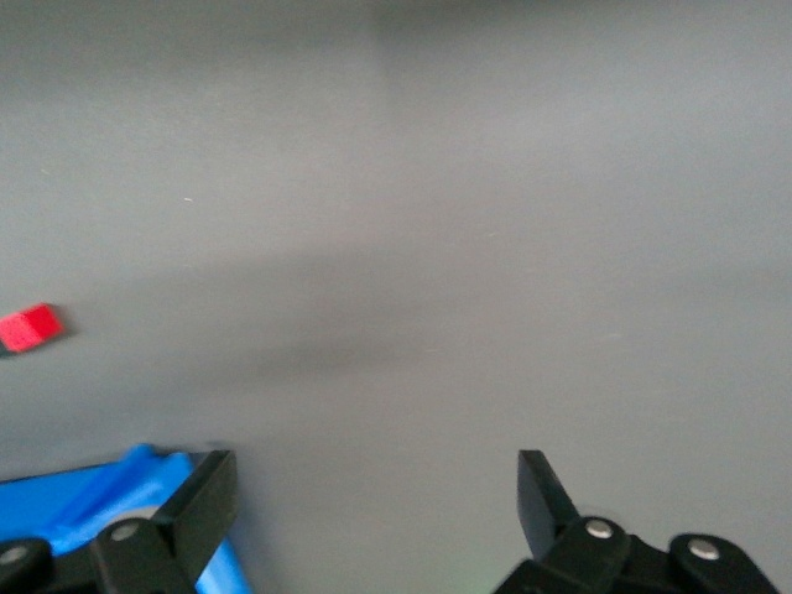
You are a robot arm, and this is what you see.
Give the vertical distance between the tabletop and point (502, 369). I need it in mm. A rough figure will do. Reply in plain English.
Relative to the tabletop, the height of point (502, 369) is 0 millimetres.
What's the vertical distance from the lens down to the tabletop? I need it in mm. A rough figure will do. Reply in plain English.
The camera is 465 millimetres above the tabletop.
